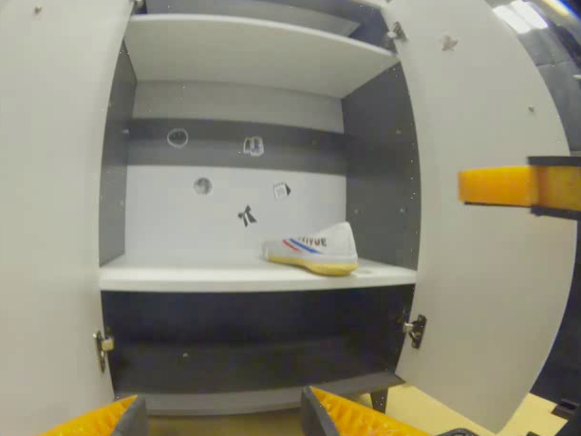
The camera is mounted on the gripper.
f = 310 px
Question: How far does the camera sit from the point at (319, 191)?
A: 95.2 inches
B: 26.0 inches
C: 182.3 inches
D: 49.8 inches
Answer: B

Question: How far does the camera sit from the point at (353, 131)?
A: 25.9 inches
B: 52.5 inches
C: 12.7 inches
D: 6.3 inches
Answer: A

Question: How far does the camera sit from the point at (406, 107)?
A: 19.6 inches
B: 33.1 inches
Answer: A

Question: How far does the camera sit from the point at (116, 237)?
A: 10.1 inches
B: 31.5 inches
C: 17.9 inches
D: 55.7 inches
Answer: C

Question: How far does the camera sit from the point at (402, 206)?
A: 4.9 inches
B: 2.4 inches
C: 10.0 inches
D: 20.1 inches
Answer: D

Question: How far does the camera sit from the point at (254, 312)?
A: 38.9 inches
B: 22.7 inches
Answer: B

